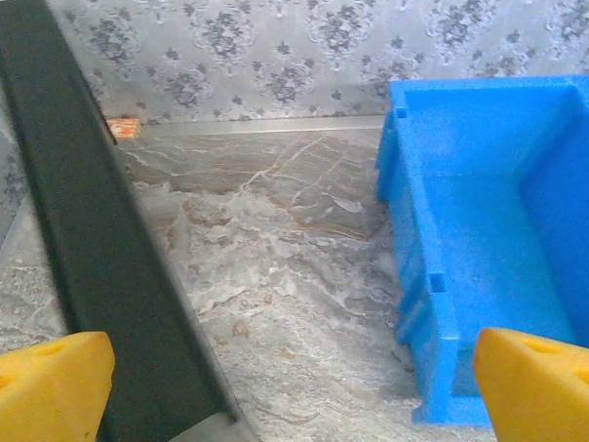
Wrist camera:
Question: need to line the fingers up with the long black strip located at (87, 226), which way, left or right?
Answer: I'd say left.

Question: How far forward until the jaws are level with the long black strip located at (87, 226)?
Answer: 9.9 centimeters forward.

